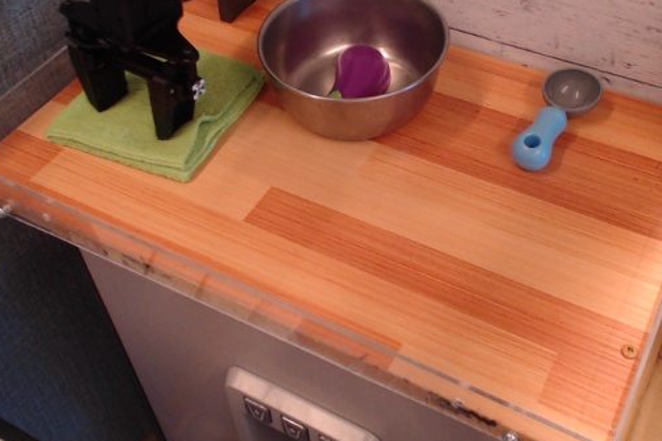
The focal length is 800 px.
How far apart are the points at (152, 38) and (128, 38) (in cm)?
1.3
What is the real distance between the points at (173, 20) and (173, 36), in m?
0.017
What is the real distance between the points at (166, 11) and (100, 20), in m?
0.038
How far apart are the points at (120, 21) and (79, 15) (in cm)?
4.4
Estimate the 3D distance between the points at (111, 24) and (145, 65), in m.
0.031
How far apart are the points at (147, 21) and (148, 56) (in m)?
0.025
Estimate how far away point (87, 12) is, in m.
0.484
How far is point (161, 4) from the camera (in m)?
0.473
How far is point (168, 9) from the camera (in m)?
0.480
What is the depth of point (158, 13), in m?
0.474
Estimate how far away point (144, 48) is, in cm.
46.1
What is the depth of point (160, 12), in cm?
47.5
